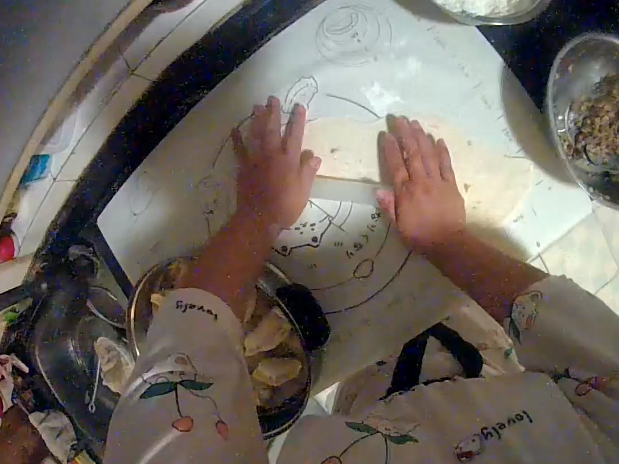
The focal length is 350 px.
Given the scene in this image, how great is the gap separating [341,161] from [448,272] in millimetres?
190

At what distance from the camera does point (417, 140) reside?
37.7 cm

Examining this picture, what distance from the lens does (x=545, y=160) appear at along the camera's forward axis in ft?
1.234

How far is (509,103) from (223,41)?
1.260 feet

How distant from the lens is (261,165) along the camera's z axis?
0.428m

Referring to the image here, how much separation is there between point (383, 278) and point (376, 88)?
247 mm

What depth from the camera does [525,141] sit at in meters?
0.378

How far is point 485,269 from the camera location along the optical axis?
34.9cm

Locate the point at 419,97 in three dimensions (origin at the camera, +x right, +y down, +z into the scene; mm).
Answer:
(136, -174, 406)

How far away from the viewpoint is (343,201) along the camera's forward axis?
0.445 metres

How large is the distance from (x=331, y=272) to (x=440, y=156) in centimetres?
20.3

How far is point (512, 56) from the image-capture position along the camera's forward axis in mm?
371

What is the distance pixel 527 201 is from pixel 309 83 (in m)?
0.327

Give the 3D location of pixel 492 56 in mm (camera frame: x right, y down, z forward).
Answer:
(234, -239, 375)

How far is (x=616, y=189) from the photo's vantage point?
1.133ft

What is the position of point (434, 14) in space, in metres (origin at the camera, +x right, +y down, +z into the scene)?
(0.157, -0.298, 0.385)

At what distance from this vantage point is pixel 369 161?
0.429 meters
